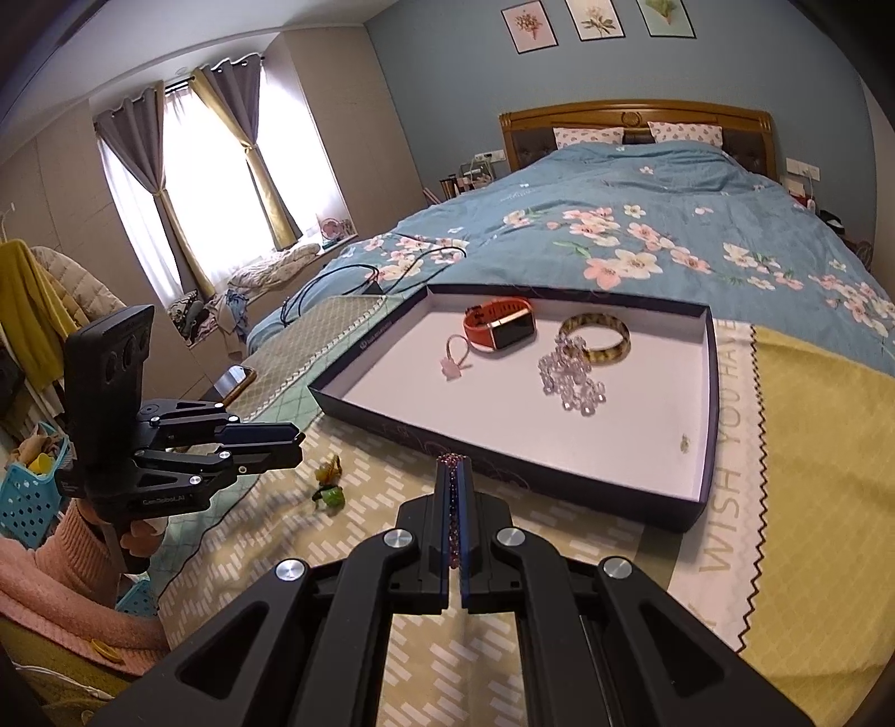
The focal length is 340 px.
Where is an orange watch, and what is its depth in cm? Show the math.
Position in the image: (498, 324)
Opposite edges: (466, 335), (532, 312)
Span in pixels = sqrt((532 - 466)**2 + (335 - 312)**2) = 70 px
Real span ~ 6.2 cm
Distance = focal length * real span / span in pixels = 340 * 6.2 / 70 = 30.1 cm
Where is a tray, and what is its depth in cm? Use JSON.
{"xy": [635, 460], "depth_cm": 18.0}
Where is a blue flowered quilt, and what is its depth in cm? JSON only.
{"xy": [672, 218], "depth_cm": 68.2}
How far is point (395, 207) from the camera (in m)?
2.56
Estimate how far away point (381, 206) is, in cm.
244.5
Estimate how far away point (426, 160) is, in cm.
248.0
